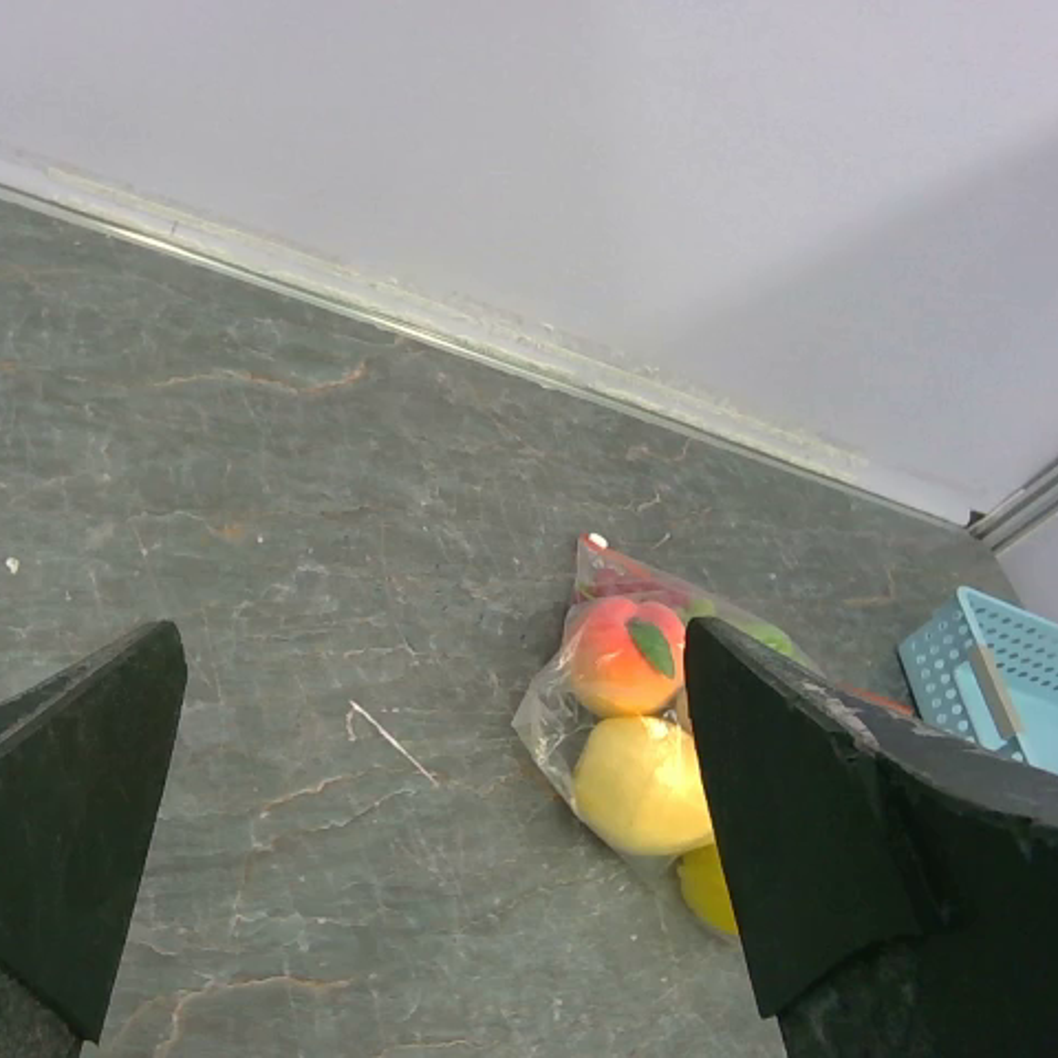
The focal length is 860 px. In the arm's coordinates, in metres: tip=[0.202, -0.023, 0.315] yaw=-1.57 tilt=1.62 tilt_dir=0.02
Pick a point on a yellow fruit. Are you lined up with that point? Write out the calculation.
Yellow fruit: pixel (638, 787)
Going straight down, the gripper lands at: (137, 1034)
Offset right in the picture ~ 0.227 m
Offset up in the picture ~ 0.123 m
Picture right, in the arm's axes = (cos(yaw), sin(yaw)) = (cos(-1.57), sin(-1.57)) = (0.001, -1.000)
Picture up, in the arm's axes = (-sin(yaw), cos(yaw)) = (1.000, 0.001)
Move = offset right * picture right + offset up * picture up = 0.227 * (0.001, -1.000) + 0.123 * (1.000, 0.001) = (0.123, -0.227) m
Target = tip + move = (0.202, -0.023) + (0.123, -0.227) = (0.325, -0.250) m
Distance to move = sqrt(0.123**2 + (-0.227)**2) = 0.258 m
Lined up (within 0.02 m)? 0.258 >= 0.02, so no
